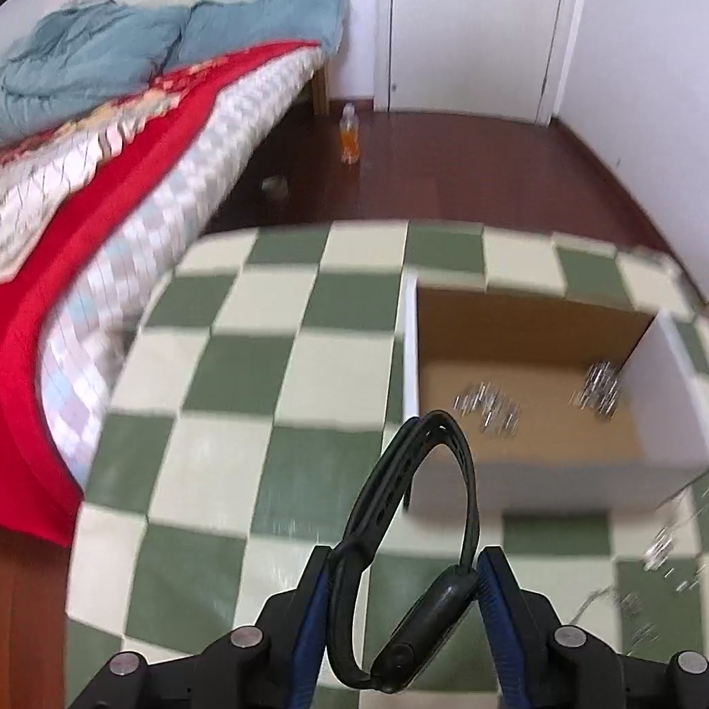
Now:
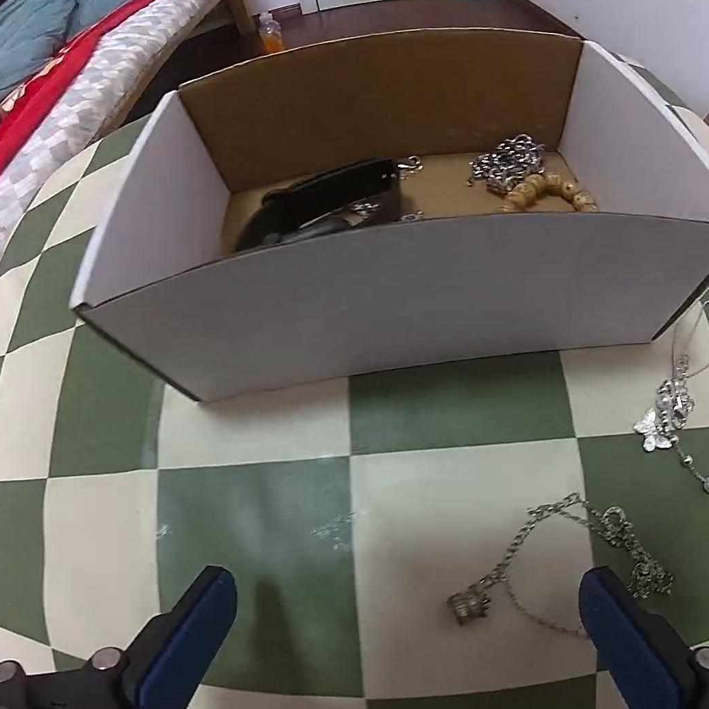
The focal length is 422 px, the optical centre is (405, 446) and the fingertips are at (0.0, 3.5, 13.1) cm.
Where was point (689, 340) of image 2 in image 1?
[677, 507]
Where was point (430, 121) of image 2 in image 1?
[548, 343]
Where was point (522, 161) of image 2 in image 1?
[609, 394]
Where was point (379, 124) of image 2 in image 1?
[520, 338]
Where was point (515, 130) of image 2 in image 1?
[599, 356]
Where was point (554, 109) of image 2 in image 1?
[623, 348]
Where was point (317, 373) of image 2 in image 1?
[489, 510]
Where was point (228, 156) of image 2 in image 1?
[426, 336]
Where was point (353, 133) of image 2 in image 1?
[508, 344]
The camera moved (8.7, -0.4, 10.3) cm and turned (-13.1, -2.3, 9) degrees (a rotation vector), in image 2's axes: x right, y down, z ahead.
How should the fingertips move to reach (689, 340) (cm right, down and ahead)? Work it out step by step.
Same point in image 1: (677, 507)
Lens distortion: too large to triangulate
Depth by eye ≈ 13.8 cm
Right of the camera ≈ 11.5 cm
Down from the camera ≈ -4.3 cm
Offset = (right, down, depth) - fingertips = (11.5, -4.3, 13.8) - (0.0, 3.5, 13.1) = (11.5, -7.8, 0.7) cm
Between the fingers? no
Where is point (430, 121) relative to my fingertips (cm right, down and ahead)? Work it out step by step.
Same point in image 1: (548, 343)
Lens distortion: too large to triangulate
Depth by eye ≈ 14.7 cm
Right of the camera ≈ 1.1 cm
Down from the camera ≈ -14.5 cm
Offset = (right, down, depth) - fingertips = (1.1, -14.5, 14.7) - (0.0, 3.5, 13.1) = (1.1, -18.0, 1.6) cm
Between the fingers? no
